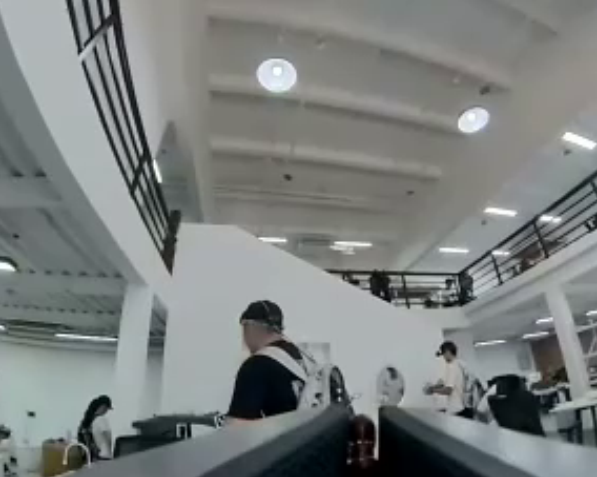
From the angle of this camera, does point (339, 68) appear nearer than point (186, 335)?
No

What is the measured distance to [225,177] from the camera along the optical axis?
26.637ft

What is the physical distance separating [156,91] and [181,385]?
3.900 m

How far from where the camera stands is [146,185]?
151.22 inches

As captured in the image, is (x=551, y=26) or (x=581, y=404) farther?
(x=551, y=26)

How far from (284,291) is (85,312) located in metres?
3.850

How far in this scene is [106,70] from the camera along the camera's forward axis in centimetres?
243.1

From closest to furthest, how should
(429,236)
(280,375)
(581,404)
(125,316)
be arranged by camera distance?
(280,375) < (581,404) < (125,316) < (429,236)

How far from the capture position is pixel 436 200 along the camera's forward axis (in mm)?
8592

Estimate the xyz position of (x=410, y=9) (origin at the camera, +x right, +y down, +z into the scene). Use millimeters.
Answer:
(1735, -3916, 4462)

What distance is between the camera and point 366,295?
16.125ft

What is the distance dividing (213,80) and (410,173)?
521.3 centimetres

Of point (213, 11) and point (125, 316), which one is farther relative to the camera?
point (213, 11)

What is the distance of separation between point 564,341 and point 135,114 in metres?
6.804

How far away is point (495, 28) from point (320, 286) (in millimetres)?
5606

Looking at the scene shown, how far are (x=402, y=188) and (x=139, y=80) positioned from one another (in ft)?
23.015

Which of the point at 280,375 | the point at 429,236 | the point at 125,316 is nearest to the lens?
the point at 280,375

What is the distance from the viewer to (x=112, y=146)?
2693mm

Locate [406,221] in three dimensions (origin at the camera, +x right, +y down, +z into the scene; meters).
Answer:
(3.580, -0.582, 10.110)

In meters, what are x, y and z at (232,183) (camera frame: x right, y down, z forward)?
(-1.739, -1.419, 8.316)

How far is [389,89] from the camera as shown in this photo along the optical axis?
19.924 ft

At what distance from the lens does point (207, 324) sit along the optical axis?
4325mm

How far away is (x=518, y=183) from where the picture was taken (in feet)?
22.801
